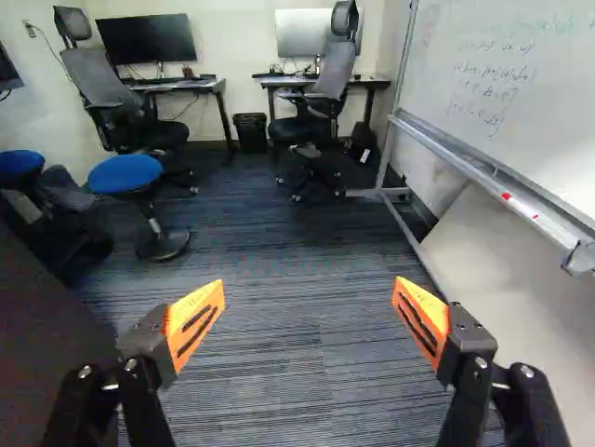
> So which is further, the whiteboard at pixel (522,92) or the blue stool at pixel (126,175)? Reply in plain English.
Seen from the camera, of the whiteboard at pixel (522,92) and the blue stool at pixel (126,175) the further one is the blue stool.
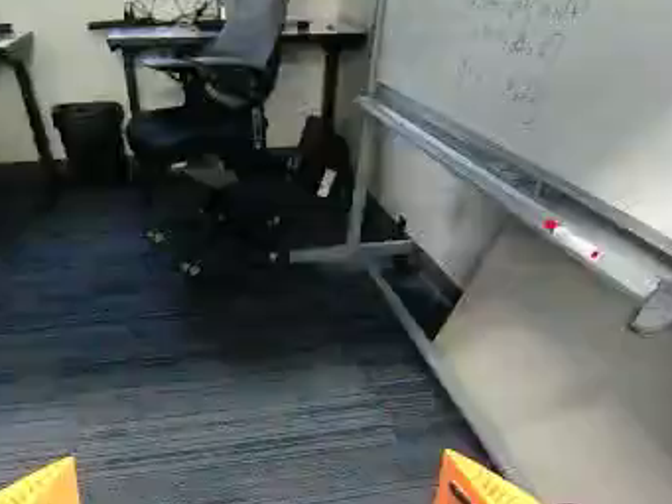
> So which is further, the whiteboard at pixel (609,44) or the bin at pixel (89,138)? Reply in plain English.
Seen from the camera, of the whiteboard at pixel (609,44) and the bin at pixel (89,138) the further one is the bin.
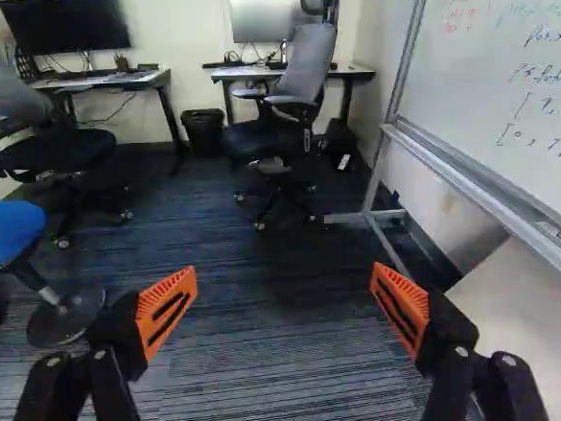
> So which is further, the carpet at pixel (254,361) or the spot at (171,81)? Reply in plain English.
Seen from the camera, of the carpet at pixel (254,361) and the spot at (171,81) the further one is the spot at (171,81).
